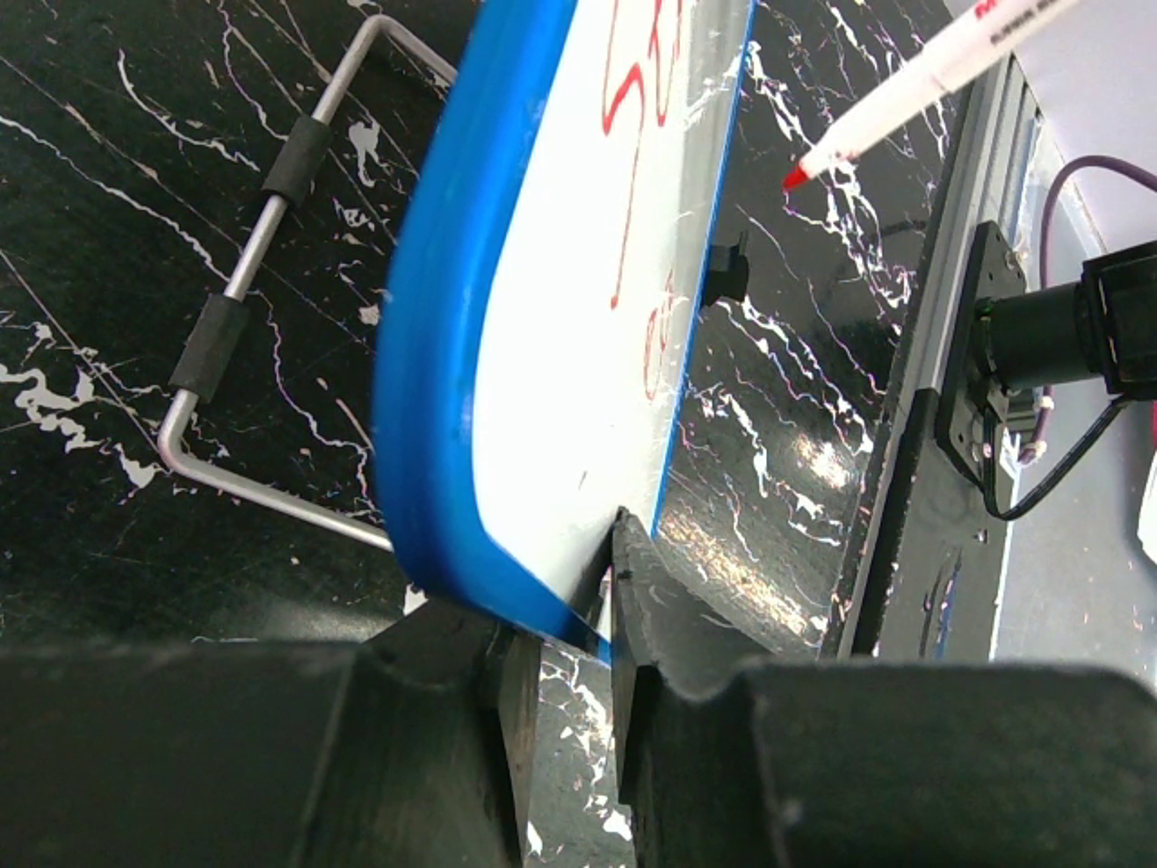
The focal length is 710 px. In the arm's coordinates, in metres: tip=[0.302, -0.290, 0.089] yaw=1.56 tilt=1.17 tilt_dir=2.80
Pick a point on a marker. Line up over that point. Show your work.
Marker: at (850, 143)
Going straight down, the gripper lands at: (410, 543)
Error right in the picture ≈ 0.026 m
Error up in the picture ≈ 0.074 m
Picture right, in the arm's axes = (cos(yaw), sin(yaw)) = (cos(1.56), sin(1.56)) = (0.011, 1.000)
Picture up, in the arm's axes = (-sin(yaw), cos(yaw)) = (-1.000, 0.011)
Move = error right × picture right + error up × picture up = 0.026 × (0.011, 1.000) + 0.074 × (-1.000, 0.011) = (-0.074, 0.027) m
Goal = tip + move = (0.302, -0.290) + (-0.074, 0.027) = (0.228, -0.263) m
Distance to move = √((-0.074)² + 0.027²) = 0.079 m
Lined up already (within 0.02 m)? 0.079 ≥ 0.02, so no
